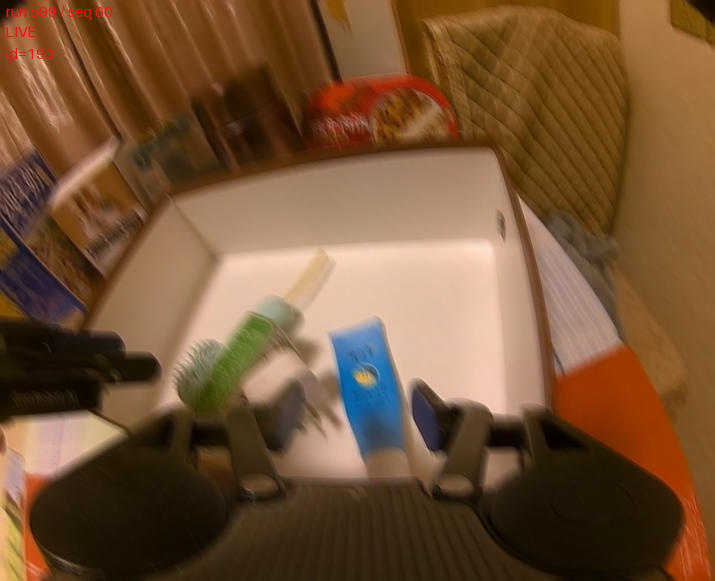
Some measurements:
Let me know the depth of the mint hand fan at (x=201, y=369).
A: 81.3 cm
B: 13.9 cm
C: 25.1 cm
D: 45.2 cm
C
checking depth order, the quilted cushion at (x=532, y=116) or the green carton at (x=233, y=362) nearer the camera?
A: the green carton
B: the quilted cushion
A
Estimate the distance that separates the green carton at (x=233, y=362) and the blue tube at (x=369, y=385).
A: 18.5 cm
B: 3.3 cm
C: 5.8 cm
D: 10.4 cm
D
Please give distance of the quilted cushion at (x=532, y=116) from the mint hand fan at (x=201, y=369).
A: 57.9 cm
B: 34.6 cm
A
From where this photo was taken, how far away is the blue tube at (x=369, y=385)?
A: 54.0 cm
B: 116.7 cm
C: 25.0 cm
C
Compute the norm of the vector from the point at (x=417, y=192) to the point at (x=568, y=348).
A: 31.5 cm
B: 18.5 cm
B
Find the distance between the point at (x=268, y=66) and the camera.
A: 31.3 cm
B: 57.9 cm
A
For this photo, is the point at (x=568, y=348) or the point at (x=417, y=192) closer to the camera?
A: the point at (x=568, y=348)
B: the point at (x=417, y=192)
A
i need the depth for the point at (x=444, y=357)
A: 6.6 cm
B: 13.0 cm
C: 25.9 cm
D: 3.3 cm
C
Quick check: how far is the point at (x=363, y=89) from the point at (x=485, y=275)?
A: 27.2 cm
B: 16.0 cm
A
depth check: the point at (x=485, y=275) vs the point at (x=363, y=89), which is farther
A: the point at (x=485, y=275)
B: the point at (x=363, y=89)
B
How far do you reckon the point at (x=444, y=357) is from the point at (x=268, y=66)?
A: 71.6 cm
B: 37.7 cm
B
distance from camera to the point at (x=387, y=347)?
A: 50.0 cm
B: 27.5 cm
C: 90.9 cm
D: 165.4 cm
B
